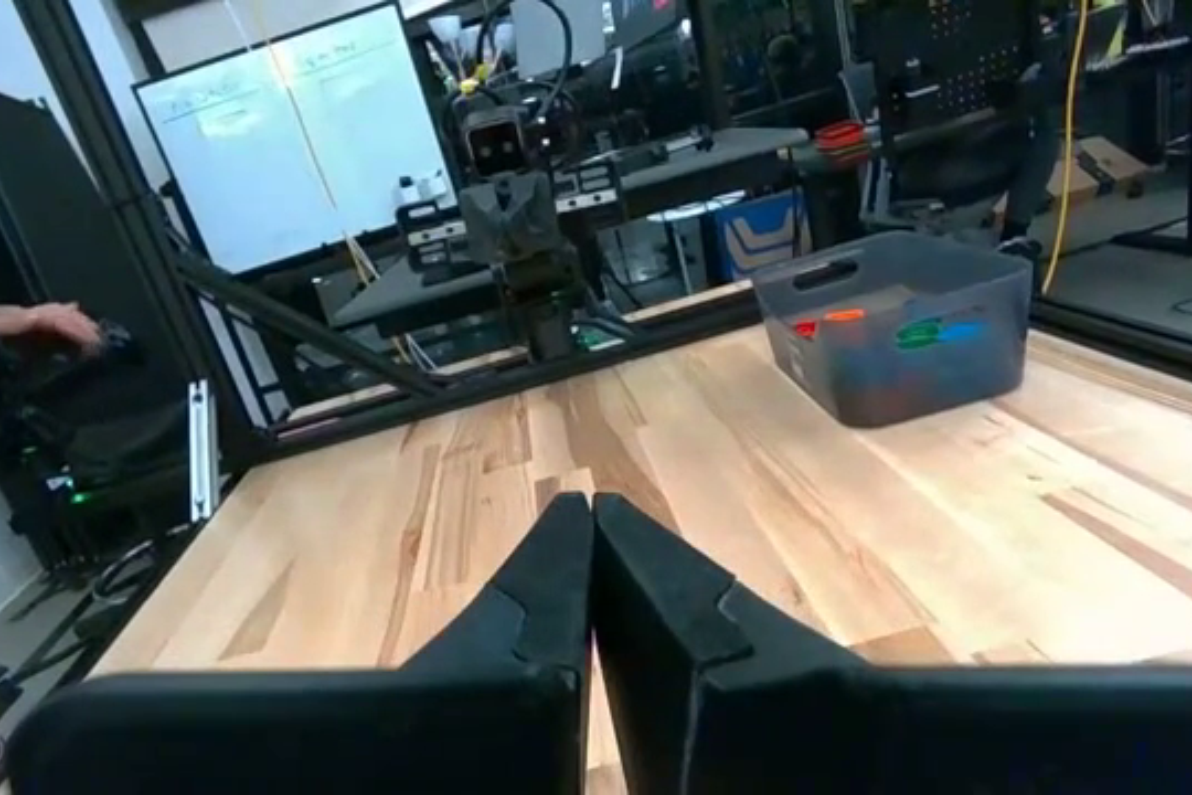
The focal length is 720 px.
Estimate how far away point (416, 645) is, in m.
0.407
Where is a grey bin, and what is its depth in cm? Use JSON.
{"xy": [895, 332], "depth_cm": 46.1}
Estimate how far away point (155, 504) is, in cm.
81.0
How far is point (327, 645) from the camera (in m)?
0.432
